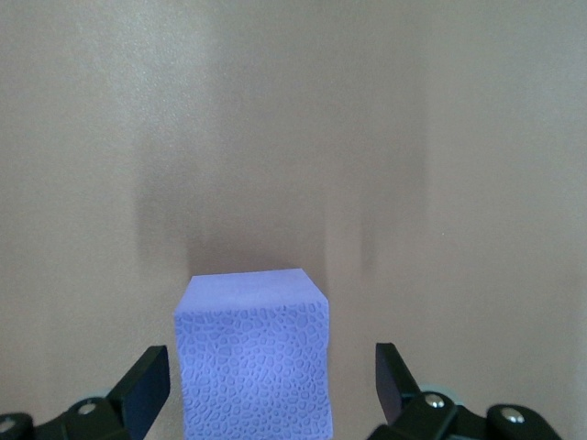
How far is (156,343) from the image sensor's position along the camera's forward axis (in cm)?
18.8

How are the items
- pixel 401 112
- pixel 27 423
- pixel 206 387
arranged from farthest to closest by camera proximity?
pixel 401 112, pixel 206 387, pixel 27 423

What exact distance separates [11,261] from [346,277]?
0.174 meters

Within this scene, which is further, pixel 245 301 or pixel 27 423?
pixel 245 301

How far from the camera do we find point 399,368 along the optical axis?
12.5cm

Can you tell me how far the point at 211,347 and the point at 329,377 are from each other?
0.328ft

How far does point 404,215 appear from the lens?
207 millimetres

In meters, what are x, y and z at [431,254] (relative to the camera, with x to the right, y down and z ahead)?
(0.081, 0.020, 0.212)

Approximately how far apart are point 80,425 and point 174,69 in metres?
0.158

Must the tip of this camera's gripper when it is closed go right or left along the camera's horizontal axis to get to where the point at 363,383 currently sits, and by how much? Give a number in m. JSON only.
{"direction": "right", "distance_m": 0.052}

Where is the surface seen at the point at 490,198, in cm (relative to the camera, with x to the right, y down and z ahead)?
(11.8, -1.4, 21.4)

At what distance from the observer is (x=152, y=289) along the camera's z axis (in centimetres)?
18.7

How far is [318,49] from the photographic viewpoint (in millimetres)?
190

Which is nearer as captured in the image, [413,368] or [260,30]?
[260,30]

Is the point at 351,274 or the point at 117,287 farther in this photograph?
the point at 351,274

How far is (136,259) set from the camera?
7.26 inches

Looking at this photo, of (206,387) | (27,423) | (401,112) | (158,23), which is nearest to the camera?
(27,423)

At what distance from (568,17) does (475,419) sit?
23.6 cm

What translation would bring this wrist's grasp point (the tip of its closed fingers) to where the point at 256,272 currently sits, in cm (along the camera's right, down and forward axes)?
(-1.0, -3.2, 2.8)

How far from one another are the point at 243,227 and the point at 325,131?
6.9 centimetres

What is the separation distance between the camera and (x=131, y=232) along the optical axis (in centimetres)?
18.3

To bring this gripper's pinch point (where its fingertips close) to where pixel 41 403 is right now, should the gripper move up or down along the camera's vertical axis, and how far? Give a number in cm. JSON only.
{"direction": "down", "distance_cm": 3.4}

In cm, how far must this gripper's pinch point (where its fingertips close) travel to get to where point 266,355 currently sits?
2.7

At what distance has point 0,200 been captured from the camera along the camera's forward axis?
0.568 ft

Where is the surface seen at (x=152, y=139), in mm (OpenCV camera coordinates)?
(-73, -42, 182)

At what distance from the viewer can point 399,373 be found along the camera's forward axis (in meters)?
0.122

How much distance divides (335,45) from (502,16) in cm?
10.2
